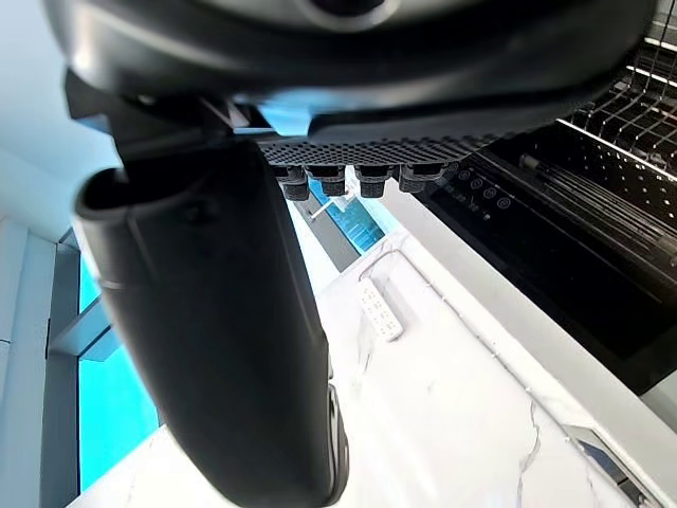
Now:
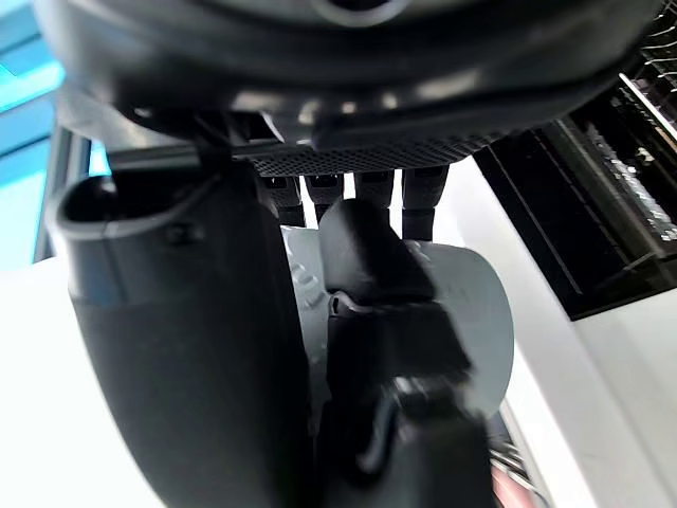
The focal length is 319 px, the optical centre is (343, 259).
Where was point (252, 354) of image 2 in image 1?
on the gripper
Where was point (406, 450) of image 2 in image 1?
out of view
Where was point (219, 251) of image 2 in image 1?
on the gripper
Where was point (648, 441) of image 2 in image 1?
out of view
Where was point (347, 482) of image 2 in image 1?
out of view
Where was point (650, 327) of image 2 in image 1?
out of view
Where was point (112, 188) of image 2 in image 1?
on the gripper
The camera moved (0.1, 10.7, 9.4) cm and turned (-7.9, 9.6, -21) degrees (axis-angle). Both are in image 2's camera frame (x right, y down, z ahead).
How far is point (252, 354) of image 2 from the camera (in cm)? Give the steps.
Same point in image 1: it moves with the camera, so can't triangulate
Depth ≈ 5.7 cm
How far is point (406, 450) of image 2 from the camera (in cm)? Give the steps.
Same point in image 1: out of view, so can't triangulate
Depth ≈ 5.1 cm
